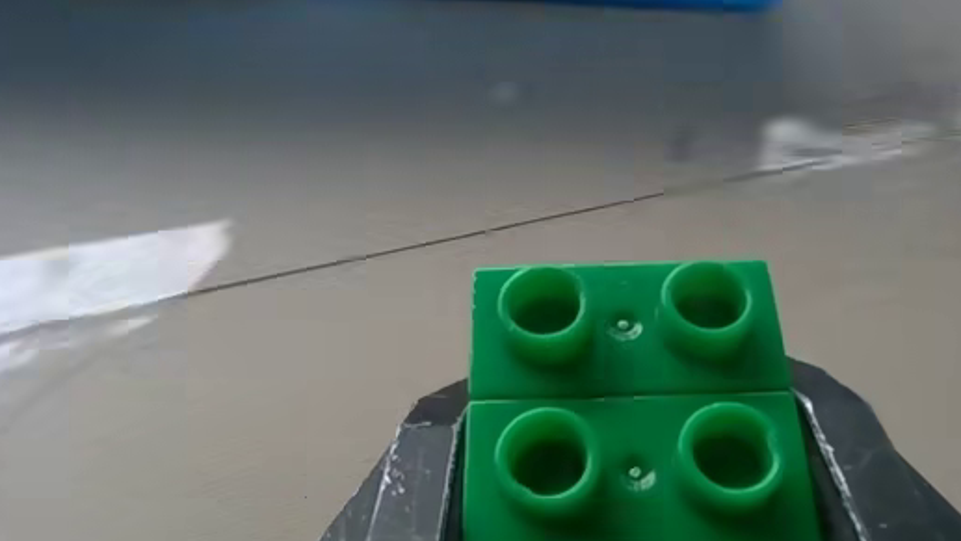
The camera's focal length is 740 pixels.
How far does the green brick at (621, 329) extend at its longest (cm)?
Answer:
around 3.2 centimetres
